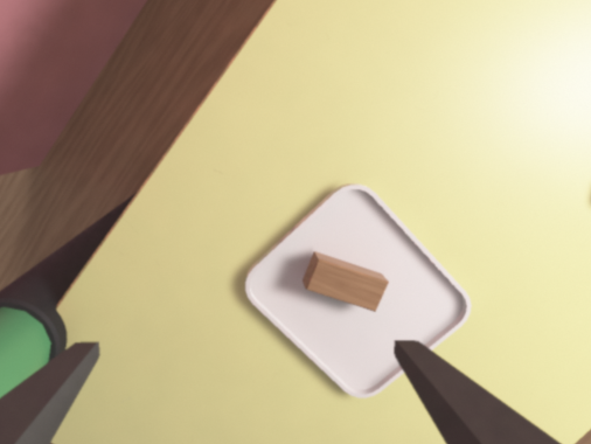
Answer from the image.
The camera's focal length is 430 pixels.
distance from camera to the tray @ 346,327 ... 42.8cm
dist the tray @ 346,327 to the block @ 345,282 ... 6.2cm
the block @ 345,282 camera depth ... 39.0cm
farther from lens, pixel 101,372 or pixel 27,259 ... pixel 27,259
pixel 252,352 z-depth ... 42.6cm
pixel 182,327 to pixel 53,207 straight line ... 80.2cm
camera depth of pixel 1,206 ... 100.6cm
